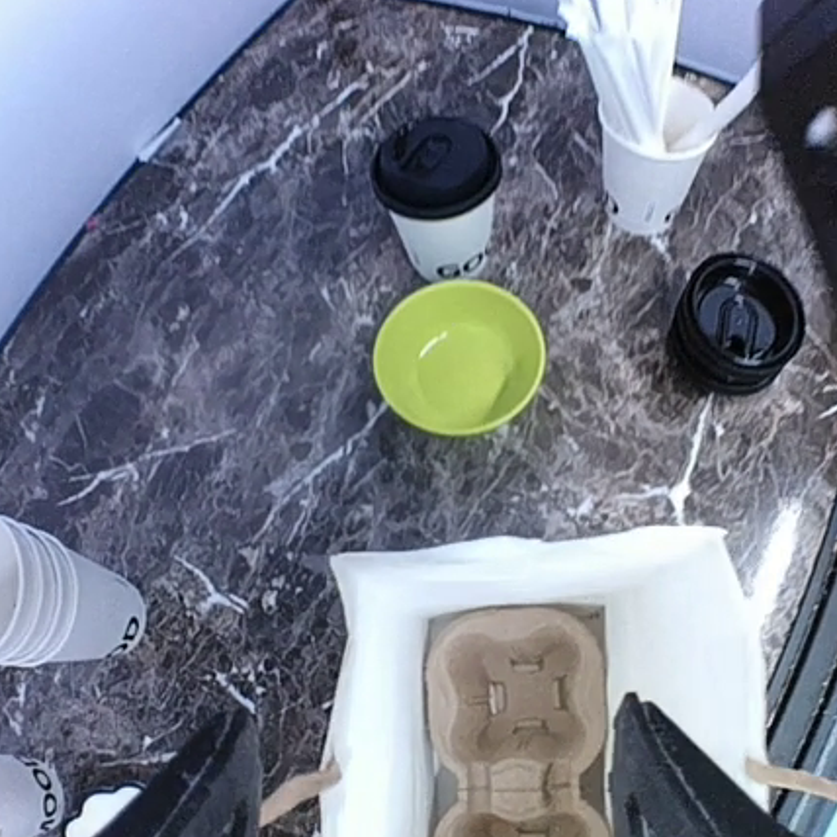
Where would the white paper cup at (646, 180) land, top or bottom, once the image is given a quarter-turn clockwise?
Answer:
bottom
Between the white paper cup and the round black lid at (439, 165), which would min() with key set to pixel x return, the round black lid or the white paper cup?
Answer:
the round black lid
